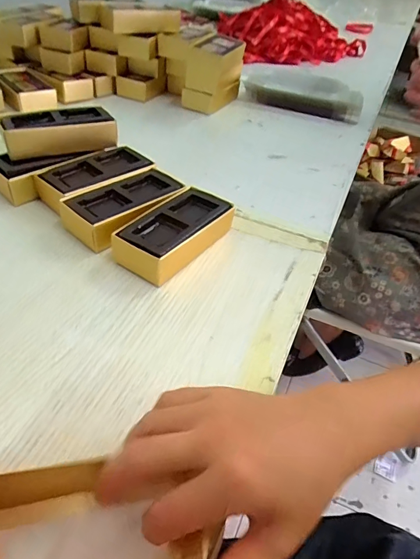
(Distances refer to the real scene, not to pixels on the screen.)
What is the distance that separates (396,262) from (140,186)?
0.511m

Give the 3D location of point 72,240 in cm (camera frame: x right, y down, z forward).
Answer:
(-13.2, -3.7, 39.0)

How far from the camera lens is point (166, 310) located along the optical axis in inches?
13.15

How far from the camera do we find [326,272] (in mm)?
759

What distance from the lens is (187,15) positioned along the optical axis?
3.962 feet

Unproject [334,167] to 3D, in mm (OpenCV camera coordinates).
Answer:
(173, -157, 565)

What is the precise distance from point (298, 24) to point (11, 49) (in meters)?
0.687

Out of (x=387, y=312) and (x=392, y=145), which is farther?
(x=392, y=145)

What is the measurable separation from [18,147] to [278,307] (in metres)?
0.309

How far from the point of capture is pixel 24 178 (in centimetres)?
41.4

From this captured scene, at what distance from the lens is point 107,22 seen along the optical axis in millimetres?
622

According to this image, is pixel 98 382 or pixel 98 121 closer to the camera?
pixel 98 382

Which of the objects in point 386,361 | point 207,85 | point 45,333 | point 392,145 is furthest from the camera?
point 392,145

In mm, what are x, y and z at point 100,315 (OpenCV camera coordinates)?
(-88, 29, 327)

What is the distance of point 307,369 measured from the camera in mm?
1082

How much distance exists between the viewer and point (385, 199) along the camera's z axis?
0.837 metres

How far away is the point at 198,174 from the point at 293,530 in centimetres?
52.7

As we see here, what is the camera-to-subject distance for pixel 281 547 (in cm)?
18.8

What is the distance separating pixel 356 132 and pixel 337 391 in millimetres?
555

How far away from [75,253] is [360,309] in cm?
54.2

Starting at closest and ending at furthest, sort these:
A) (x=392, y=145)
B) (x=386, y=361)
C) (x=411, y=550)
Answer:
(x=411, y=550) → (x=386, y=361) → (x=392, y=145)

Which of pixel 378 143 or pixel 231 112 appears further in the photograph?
pixel 378 143

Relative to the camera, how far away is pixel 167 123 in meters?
0.646
